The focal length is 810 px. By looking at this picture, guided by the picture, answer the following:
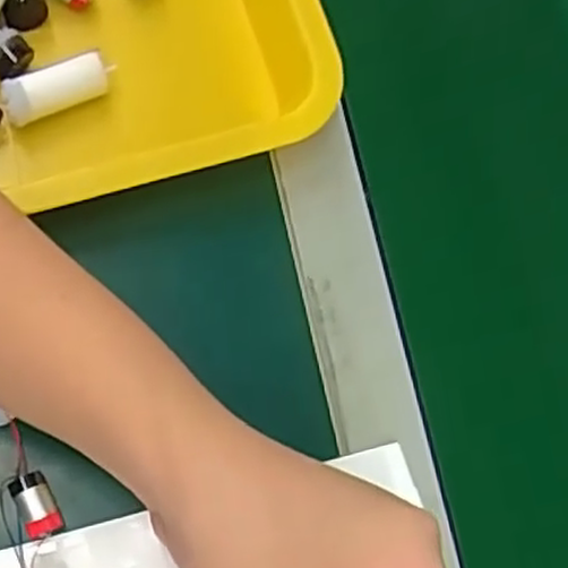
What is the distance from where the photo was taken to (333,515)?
10.27 inches

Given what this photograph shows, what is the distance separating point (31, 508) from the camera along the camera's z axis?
1.033 ft

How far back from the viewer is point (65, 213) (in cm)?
35.6

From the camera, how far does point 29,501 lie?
0.32m

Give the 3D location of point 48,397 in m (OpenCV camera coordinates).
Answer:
(-0.084, 0.040, 0.277)

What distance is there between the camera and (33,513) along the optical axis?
0.32 meters

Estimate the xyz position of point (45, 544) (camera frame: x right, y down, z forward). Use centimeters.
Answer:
(-10.0, 11.1, 32.1)

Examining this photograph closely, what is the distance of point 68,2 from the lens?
411 mm

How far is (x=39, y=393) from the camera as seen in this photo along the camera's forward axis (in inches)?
10.87

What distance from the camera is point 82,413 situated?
0.902ft

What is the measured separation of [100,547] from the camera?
1.070 ft

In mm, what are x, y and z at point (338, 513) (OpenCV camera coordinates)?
(17, 75, 263)
